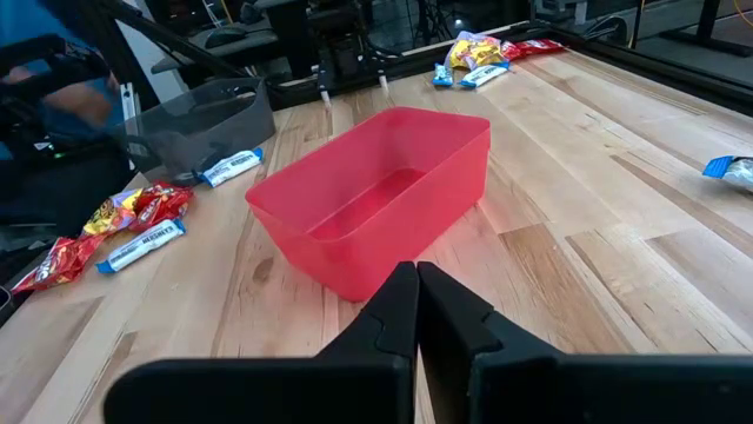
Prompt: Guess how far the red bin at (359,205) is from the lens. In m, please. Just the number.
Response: 0.379

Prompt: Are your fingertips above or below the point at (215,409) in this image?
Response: above

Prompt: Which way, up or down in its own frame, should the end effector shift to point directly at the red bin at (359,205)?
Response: down

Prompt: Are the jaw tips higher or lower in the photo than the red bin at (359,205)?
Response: lower

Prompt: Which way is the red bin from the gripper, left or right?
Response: left

